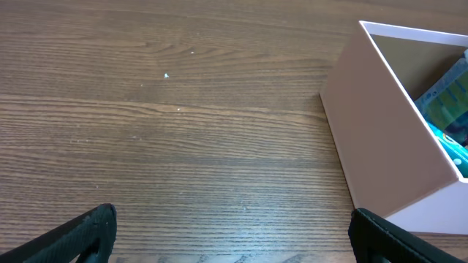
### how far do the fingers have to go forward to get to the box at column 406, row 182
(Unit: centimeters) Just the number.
6.7

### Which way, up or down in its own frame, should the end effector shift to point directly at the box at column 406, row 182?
down

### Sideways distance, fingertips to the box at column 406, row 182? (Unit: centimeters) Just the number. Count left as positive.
-12.5

